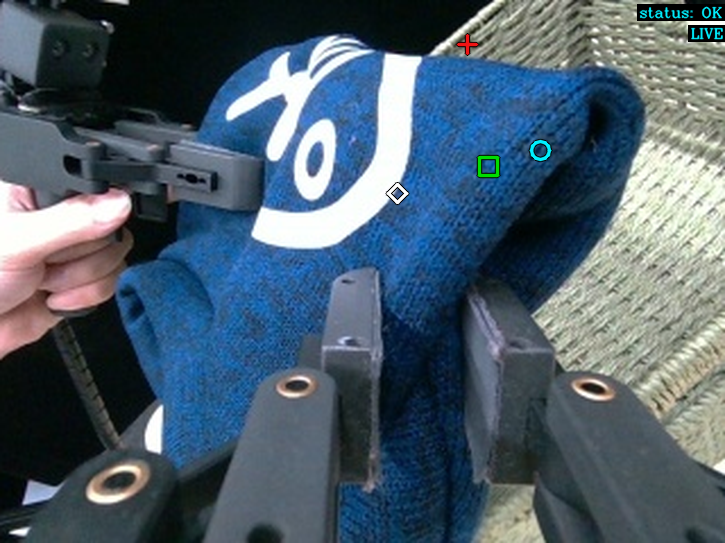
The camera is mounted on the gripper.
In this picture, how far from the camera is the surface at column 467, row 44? Somewhere near 346 millimetres.
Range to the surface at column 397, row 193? Somewhere near 111 millimetres.
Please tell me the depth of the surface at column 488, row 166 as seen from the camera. Looks like 86 millimetres.
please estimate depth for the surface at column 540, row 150 83 millimetres from the camera.
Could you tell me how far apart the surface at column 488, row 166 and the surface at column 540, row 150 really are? Around 9 millimetres.
